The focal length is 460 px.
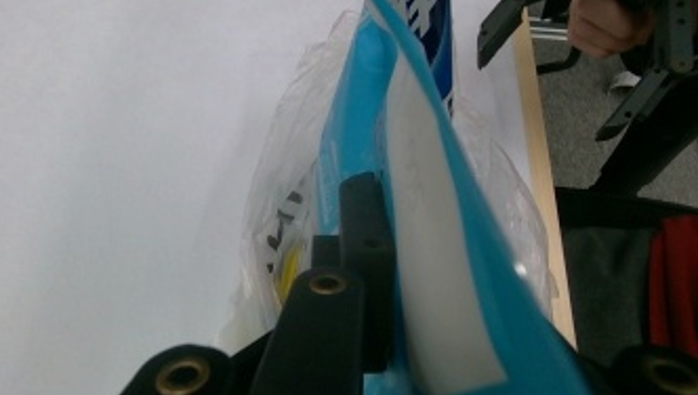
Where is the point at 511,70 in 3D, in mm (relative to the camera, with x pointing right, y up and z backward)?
(136, 107, -382)

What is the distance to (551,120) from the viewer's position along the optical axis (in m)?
1.198

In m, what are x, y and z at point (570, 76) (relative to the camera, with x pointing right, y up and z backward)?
(0.613, 0.335, -1.265)

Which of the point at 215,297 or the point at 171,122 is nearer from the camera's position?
the point at 215,297

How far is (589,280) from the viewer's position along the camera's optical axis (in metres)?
0.397

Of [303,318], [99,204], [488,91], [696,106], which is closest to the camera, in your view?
[303,318]

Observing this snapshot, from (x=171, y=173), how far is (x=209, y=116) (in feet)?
0.172

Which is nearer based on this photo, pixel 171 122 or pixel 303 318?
pixel 303 318

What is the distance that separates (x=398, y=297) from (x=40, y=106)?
0.349 m

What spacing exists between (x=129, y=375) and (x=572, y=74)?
133.1 centimetres

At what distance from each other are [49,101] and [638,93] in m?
0.382

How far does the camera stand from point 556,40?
131.7cm

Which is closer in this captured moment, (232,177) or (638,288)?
(232,177)

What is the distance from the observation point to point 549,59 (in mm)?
1289

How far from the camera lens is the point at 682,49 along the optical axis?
24.8cm

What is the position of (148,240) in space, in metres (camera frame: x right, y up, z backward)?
(-0.130, -0.028, -0.291)

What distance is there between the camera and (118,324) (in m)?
0.269

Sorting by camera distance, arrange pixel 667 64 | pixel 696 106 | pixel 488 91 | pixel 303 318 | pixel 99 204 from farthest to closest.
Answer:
pixel 696 106 > pixel 488 91 > pixel 99 204 > pixel 667 64 > pixel 303 318

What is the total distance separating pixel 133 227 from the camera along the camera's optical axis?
11.57 inches

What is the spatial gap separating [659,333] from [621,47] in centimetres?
22.3

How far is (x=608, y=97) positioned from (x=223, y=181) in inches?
49.15

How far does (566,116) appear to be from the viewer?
120.7 centimetres

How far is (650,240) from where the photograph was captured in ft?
1.397
